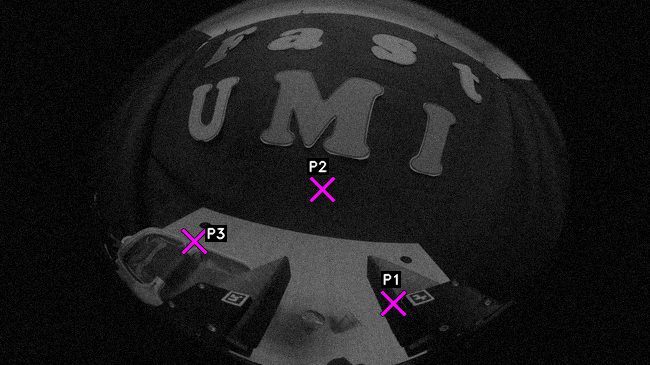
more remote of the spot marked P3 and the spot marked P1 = The spot marked P3.
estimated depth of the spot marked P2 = 54.2 cm.
